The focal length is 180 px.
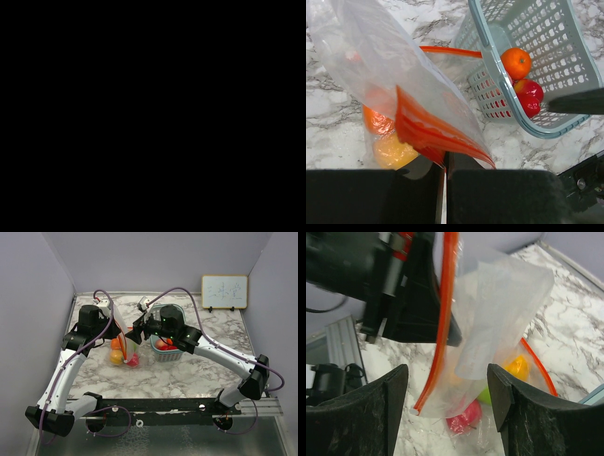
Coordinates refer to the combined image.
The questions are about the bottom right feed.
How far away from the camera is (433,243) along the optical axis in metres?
0.124

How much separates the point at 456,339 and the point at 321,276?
0.411 feet

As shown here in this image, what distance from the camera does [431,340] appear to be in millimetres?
199

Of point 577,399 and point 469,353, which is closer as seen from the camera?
point 469,353

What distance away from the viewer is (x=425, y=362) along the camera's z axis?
1.634 ft

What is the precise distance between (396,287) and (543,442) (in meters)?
0.128

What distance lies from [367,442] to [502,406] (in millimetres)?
70

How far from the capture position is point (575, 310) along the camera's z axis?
0.513 m

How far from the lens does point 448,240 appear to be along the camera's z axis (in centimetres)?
14.2

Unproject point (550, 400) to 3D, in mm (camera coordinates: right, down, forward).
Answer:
(38, 23, 74)

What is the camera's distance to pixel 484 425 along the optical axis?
40.7cm

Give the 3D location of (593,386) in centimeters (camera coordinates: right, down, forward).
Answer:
(31.5, 9.4, 41.4)

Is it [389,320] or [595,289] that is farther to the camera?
[595,289]

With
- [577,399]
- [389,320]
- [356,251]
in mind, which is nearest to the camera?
[356,251]

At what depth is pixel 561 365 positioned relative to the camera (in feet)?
1.464

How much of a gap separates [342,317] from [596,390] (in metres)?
0.693

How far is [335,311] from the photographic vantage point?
577 mm

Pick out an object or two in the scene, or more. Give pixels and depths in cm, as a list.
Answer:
- zipper strip (441, 325): 17.3 cm
